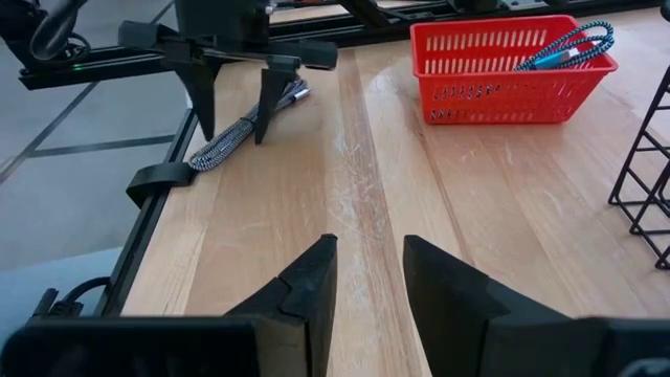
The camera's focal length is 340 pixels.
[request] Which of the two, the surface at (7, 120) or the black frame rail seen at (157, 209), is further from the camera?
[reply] The surface at (7, 120).
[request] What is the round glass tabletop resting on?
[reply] The tabletop is wooden, not glass.
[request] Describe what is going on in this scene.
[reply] A robot workspace is seen from just behind a pair of black gripper fingers, looking across a light wooden surface. Another black gripper is over a bundled black and white cable on the left, while a red basket with a blue and dark braided cable inside sits at the back right. Part of a black wire rack shows at the right edge, and a grey tiled floor is visible on the left.
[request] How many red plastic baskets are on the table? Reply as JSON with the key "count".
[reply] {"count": 1}
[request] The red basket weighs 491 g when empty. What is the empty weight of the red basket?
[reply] 491 g
